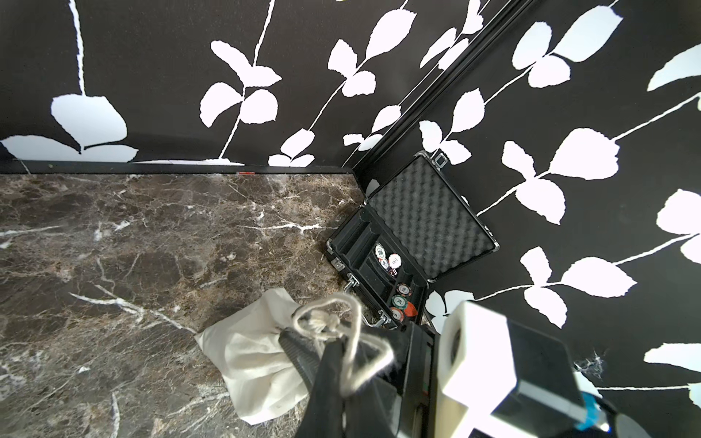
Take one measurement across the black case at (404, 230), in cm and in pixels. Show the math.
True span ≈ 30.3 cm
Edge pixels: (370, 194), (445, 274)
Span in pixels = √((445 − 370)² + (274 − 194)²) = 110 px
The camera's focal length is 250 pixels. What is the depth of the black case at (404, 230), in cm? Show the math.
Depth = focal length × true span / span in pixels = 250 × 30.3 / 110 = 68.9 cm
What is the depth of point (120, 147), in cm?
40.7
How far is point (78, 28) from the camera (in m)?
0.27
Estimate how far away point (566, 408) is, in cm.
8.8
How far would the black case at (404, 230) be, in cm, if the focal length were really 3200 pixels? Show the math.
Depth = focal length × true span / span in pixels = 3200 × 30.3 / 110 = 881.5 cm
